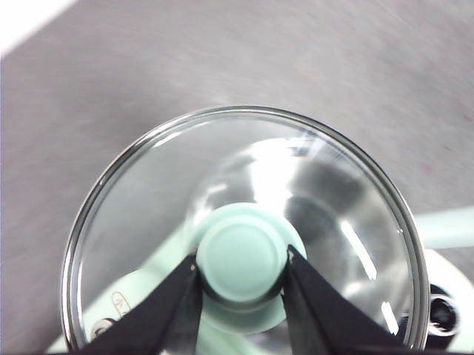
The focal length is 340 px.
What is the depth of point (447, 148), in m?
0.408
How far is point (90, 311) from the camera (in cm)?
14.8
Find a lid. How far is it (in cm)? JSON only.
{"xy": [231, 185], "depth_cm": 17.5}
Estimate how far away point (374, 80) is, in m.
0.442
